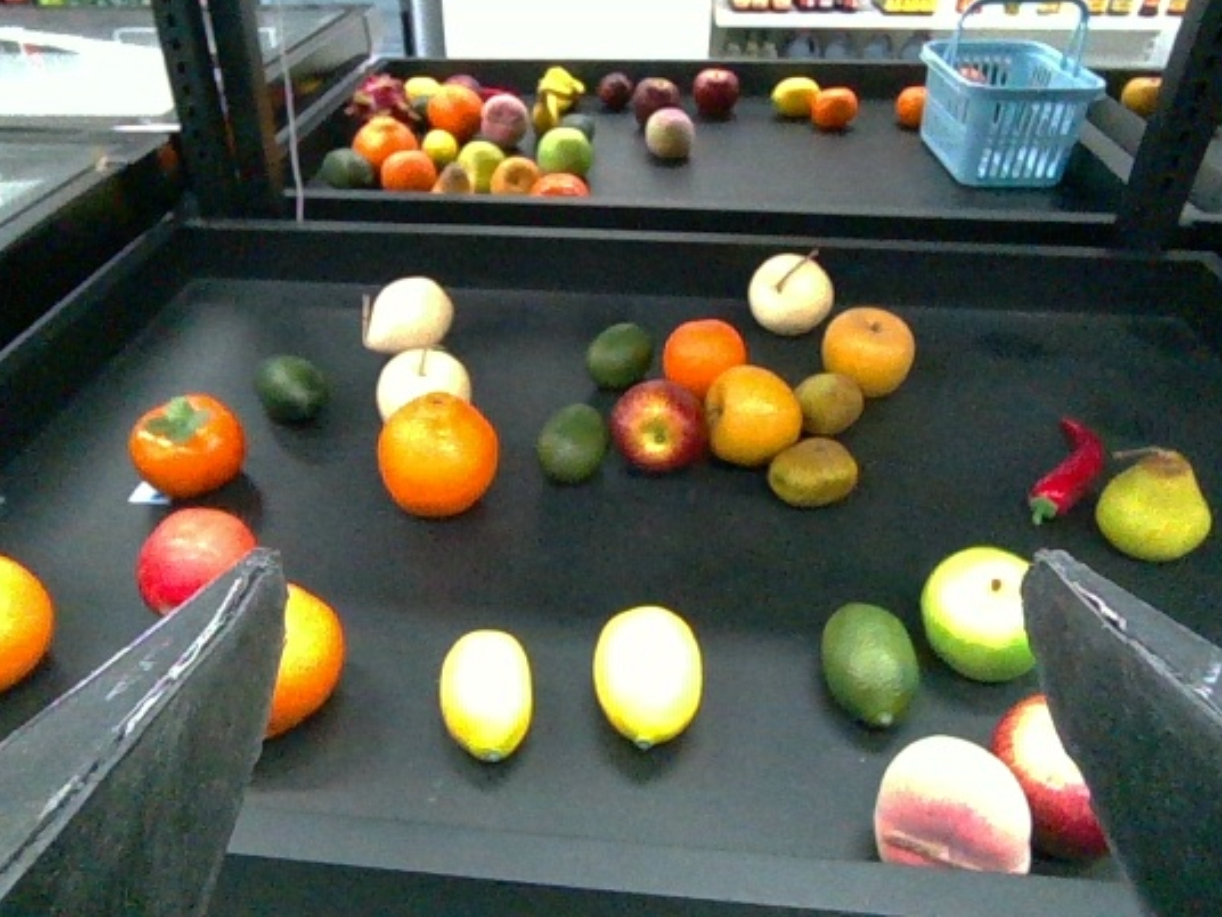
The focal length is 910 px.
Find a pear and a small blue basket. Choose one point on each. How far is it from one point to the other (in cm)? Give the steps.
Pear: pixel (1157, 505), depth ≈ 68.2 cm
Small blue basket: pixel (1008, 101), depth ≈ 137.8 cm
Difference across the image ≈ 56.7 cm
Depth difference = 137.8 - 68.2 = 69.6 cm
Total distance = sqrt(difference across the image^2 + depth difference^2) = sqrt(56.7^2 + 69.6^2) = 89.8 cm
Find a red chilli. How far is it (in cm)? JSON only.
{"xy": [1065, 466], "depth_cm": 76.4}
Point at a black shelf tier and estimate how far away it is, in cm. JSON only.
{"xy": [527, 883], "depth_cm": 43.5}
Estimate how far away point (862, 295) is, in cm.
108.2
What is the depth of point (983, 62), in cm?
163.2
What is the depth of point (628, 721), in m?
0.550
